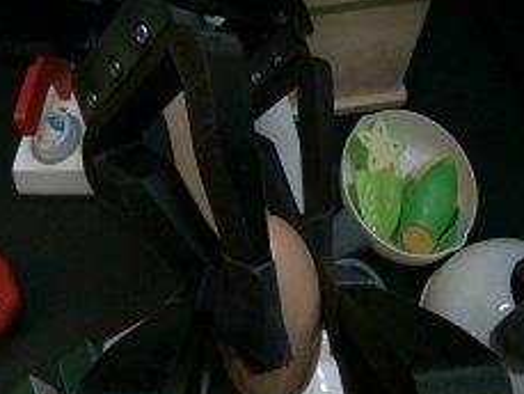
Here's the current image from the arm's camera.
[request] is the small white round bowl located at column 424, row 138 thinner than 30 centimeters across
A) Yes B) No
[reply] A)
